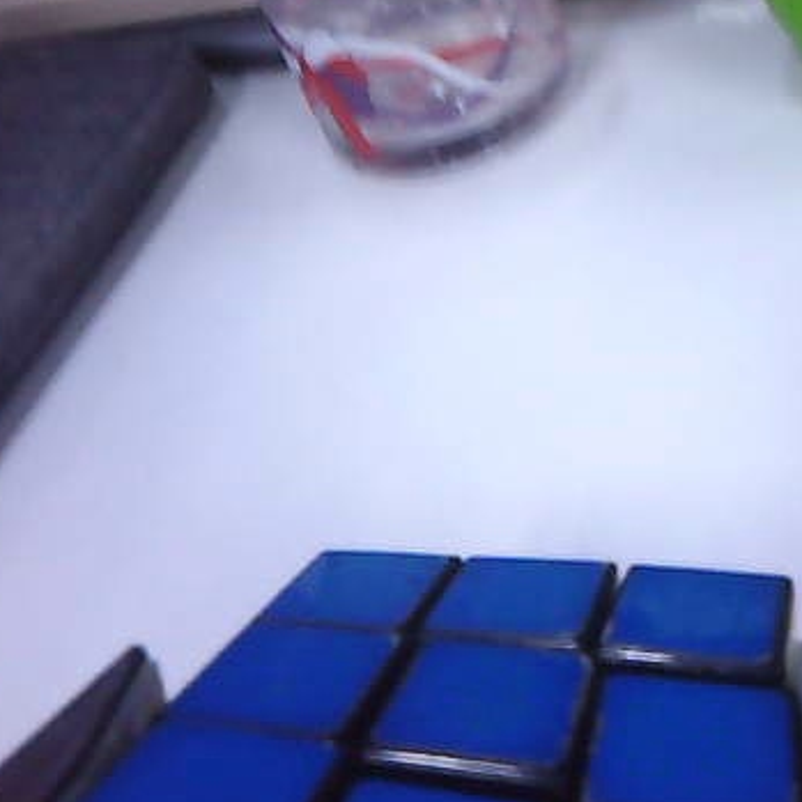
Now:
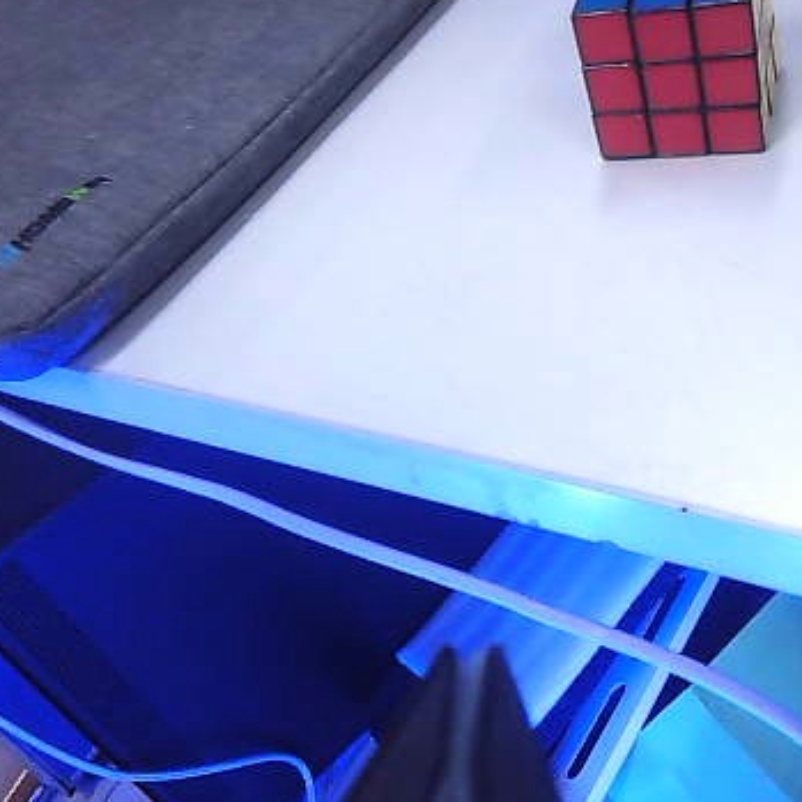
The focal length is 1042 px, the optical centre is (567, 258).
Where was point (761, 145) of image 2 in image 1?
out of view
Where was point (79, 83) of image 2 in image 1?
out of view
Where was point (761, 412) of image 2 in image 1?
out of view
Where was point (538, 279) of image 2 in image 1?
out of view
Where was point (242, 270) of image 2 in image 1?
out of view
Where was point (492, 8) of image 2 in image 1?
[81, 470]
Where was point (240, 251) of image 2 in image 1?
out of view
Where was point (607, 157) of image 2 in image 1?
out of view
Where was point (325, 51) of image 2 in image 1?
out of view
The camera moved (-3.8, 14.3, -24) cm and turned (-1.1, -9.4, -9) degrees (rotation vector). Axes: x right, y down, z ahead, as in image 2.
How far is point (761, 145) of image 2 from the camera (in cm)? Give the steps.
Match in image 1: out of view, so can't triangulate
Depth ~ 34.9 cm
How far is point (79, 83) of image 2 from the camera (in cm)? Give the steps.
Match in image 1: out of view, so can't triangulate
Depth ~ 45.2 cm
